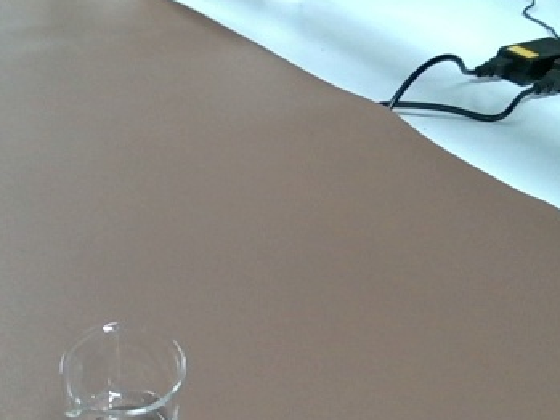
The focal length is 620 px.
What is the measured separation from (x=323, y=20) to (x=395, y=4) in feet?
0.534

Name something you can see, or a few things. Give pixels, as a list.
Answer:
- small clear glass beaker [124, 412]

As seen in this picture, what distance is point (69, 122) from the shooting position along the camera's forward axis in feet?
1.667

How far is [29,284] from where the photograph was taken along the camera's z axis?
0.341 m

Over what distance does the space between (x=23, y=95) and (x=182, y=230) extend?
0.240 meters

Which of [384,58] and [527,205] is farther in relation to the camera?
[384,58]

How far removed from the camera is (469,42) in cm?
84.3

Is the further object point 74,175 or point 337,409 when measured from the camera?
point 74,175

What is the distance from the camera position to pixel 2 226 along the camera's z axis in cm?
38.2

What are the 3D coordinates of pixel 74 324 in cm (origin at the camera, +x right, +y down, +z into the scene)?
(-11.0, 6.1, 32.0)

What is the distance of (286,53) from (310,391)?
504 millimetres

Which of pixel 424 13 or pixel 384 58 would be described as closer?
pixel 384 58

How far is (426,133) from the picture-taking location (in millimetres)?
589

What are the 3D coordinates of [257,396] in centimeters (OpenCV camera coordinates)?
(-1.1, 9.2, 29.6)

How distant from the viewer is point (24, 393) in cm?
27.8

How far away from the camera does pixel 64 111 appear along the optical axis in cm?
52.3

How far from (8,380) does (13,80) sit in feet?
1.186

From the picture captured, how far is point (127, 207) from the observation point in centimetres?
41.8
